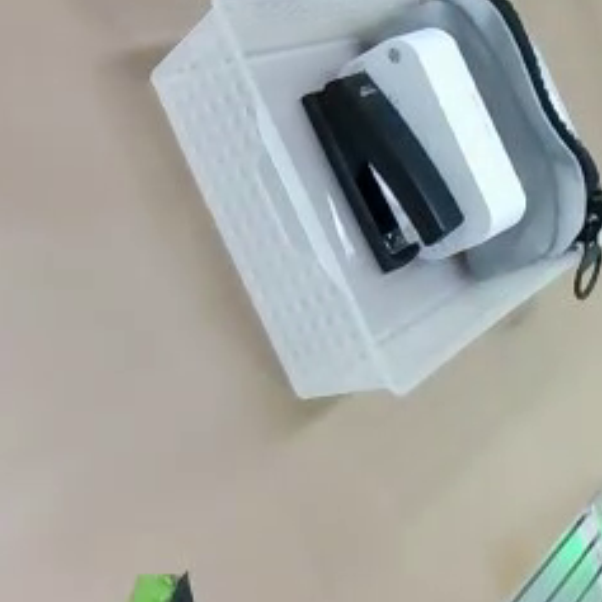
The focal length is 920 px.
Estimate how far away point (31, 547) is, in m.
0.36
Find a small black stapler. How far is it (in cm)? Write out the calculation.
Position in the image: (369, 148)
Edges: (341, 80), (423, 243)
Apparent size = √((423 − 341)² + (243 − 80)²) = 182 px
Real size ≈ 10.9 cm
Distance from the camera = focal length × real size ÷ apparent size = 920 × 10.9 ÷ 182 = 55.1 cm
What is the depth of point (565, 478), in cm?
65.1
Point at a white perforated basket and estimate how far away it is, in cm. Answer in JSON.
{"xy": [346, 326], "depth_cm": 43.7}
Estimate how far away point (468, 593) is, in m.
0.55
